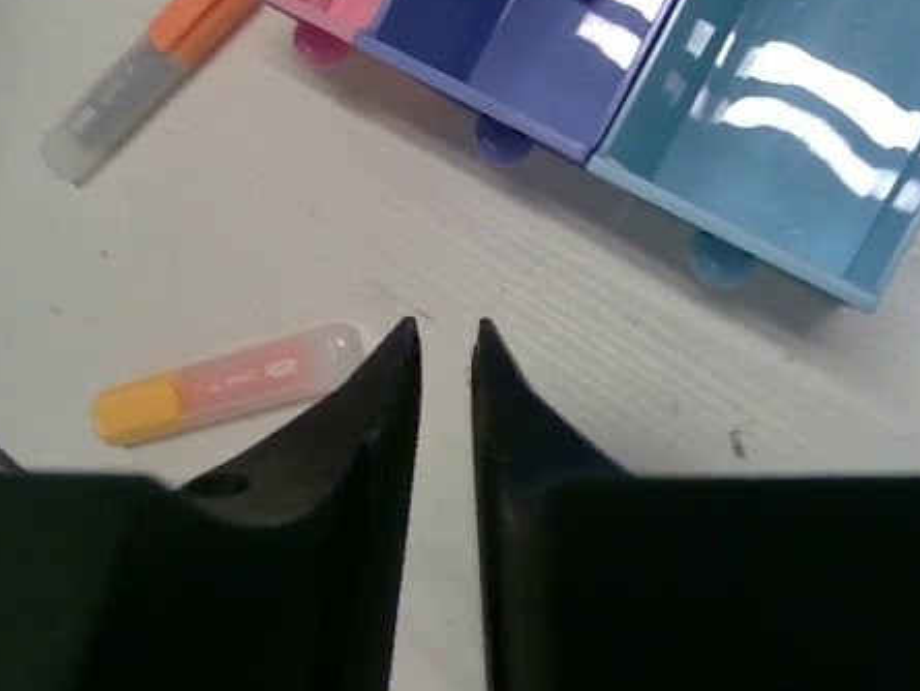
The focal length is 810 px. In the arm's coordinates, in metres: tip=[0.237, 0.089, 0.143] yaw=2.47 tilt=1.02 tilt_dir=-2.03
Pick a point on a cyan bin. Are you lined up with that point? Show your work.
Cyan bin: at (852, 27)
Where the gripper would land if lowered straight down: (587, 330)
Gap right in the image ≈ 0.085 m
Gap up in the image ≈ 0.093 m
Image right, in the arm's axes = (cos(yaw), sin(yaw)) = (cos(2.47), sin(2.47)) = (-0.783, 0.622)
Image up, in the arm's axes = (-sin(yaw), cos(yaw)) = (-0.622, -0.783)
Move = gap right × image right + gap up × image up = 0.085 × (-0.783, 0.622) + 0.093 × (-0.622, -0.783) = (-0.124, -0.020) m
New position = tip + move = (0.237, 0.089) + (-0.124, -0.020) = (0.113, 0.069) m
Length of the move = √((-0.124)² + (-0.020)²) = 0.126 m
Lined up (within 0.02 m)? 0.126 ≥ 0.02, so no
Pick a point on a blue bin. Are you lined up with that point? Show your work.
Blue bin: at (522, 27)
Where the gripper would land if lowered straight down: (587, 330)
Gap right in the image ≈ -0.021 m
Gap up in the image ≈ 0.106 m
Image right, in the arm's axes = (cos(yaw), sin(yaw)) = (cos(2.47), sin(2.47)) = (-0.783, 0.622)
Image up, in the arm's axes = (-sin(yaw), cos(yaw)) = (-0.622, -0.783)
Move = gap right × image right + gap up × image up = -0.021 × (-0.783, 0.622) + 0.106 × (-0.622, -0.783) = (-0.049, -0.096) m
New position = tip + move = (0.237, 0.089) + (-0.049, -0.096) = (0.188, -0.007) m
Length of the move = √((-0.049)² + (-0.096)²) = 0.108 m
Lined up (within 0.02 m)? 0.108 ≥ 0.02, so no
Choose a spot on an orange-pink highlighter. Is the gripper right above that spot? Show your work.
Orange-pink highlighter: at (228, 381)
Where the gripper would land if lowered straight down: (587, 330)
Gap right in the image ≈ -0.133 m
Gap up in the image ≈ -0.020 m
Image right, in the arm's axes = (cos(yaw), sin(yaw)) = (cos(2.47), sin(2.47)) = (-0.783, 0.622)
Image up, in the arm's axes = (-sin(yaw), cos(yaw)) = (-0.622, -0.783)
Move = gap right × image right + gap up × image up = -0.133 × (-0.783, 0.622) + (-0.020) × (-0.622, -0.783) = (0.117, -0.067) m
New position = tip + move = (0.237, 0.089) + (0.117, -0.067) = (0.354, 0.022) m
Length of the move = √(0.117² + (-0.067)²) = 0.135 m
Lined up (within 0.02 m)? 0.135 ≥ 0.02, so no
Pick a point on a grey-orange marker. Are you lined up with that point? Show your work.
Grey-orange marker: at (149, 79)
Where the gripper would land if lowered straight down: (587, 330)
Gap right in the image ≈ -0.176 m
Gap up in the image ≈ 0.100 m
Image right, in the arm's axes = (cos(yaw), sin(yaw)) = (cos(2.47), sin(2.47)) = (-0.783, 0.622)
Image up, in the arm's axes = (-sin(yaw), cos(yaw)) = (-0.622, -0.783)
Move = gap right × image right + gap up × image up = -0.176 × (-0.783, 0.622) + 0.100 × (-0.622, -0.783) = (0.076, -0.188) m
New position = tip + move = (0.237, 0.089) + (0.076, -0.188) = (0.313, -0.099) m
Length of the move = √(0.076² + (-0.188)²) = 0.203 m
Lined up (within 0.02 m)? 0.203 ≥ 0.02, so no
